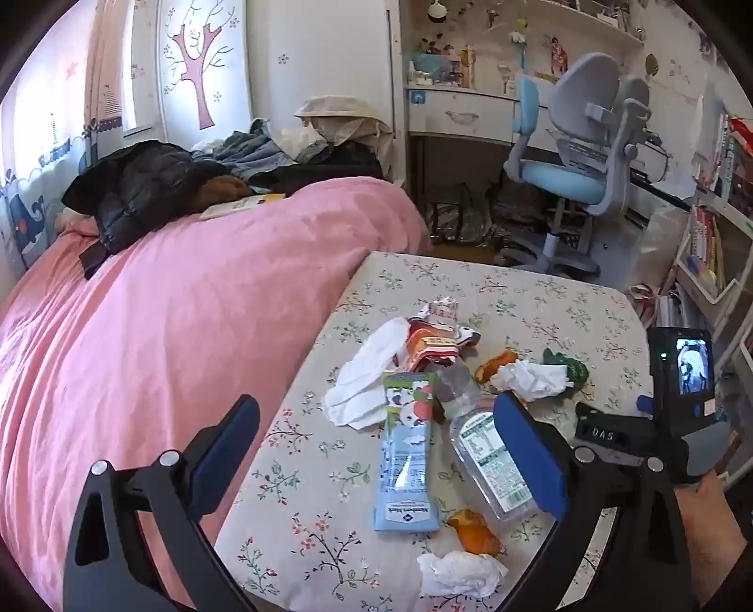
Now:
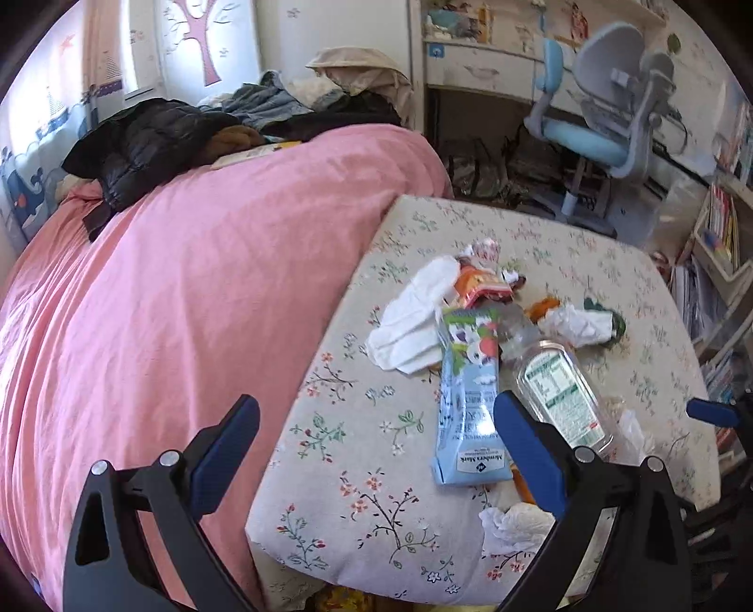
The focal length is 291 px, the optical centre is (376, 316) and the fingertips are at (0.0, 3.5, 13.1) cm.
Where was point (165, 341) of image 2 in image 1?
[148, 387]
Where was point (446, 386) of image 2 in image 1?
[386, 443]
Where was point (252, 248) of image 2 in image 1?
[225, 307]
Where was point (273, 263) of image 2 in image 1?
[243, 322]
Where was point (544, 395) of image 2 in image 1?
[477, 453]
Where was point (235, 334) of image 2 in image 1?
[207, 387]
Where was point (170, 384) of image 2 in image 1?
[151, 426]
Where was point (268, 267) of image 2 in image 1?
[239, 326]
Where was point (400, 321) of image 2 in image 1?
[353, 381]
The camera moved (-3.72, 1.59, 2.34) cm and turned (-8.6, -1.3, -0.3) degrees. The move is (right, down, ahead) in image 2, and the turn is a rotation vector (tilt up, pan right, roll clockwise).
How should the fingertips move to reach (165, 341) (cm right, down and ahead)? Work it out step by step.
Same point in image 1: (148, 387)
Lens distortion: too large to triangulate
Depth by eye ~ 20.7 cm
Right of the camera ~ -18.8 cm
Down from the camera ~ 2.2 cm
From the fingertips = (right, down, depth) - fingertips = (-18.8, 2.2, 20.7) - (0.0, 3.5, 13.1) = (-18.8, -1.3, 7.6) cm
Between the fingers? no
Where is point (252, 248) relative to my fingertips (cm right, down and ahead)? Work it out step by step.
Same point in image 1: (225, 307)
Lens distortion: too large to triangulate
Depth by eye ~ 29.0 cm
Right of the camera ~ -13.5 cm
Down from the camera ~ -7.4 cm
From the fingertips = (right, down, depth) - fingertips = (-13.5, -7.4, 29.0) - (0.0, 3.5, 13.1) = (-13.5, -10.9, 15.9) cm
Between the fingers? no
